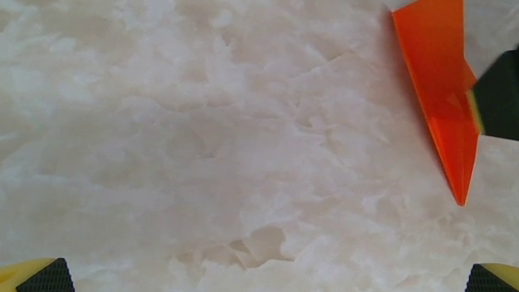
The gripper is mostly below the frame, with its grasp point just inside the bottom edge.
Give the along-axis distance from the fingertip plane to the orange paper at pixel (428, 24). Roughly 315 mm.
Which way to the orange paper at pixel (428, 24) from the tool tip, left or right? Right.
